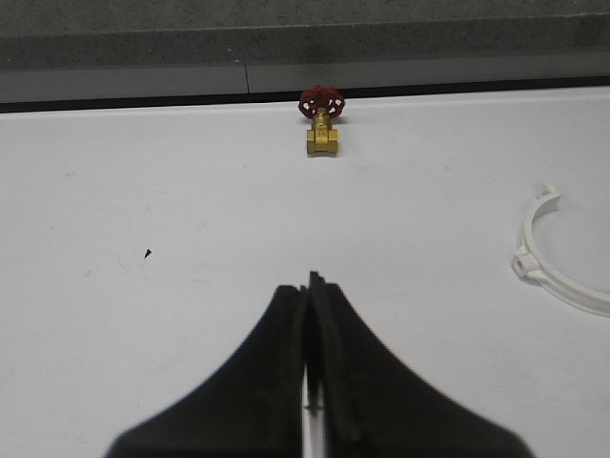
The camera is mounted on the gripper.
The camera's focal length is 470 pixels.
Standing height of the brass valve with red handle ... 4.3 cm
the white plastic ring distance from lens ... 38.3 cm
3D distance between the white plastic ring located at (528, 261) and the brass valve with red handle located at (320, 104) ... 26.4 cm
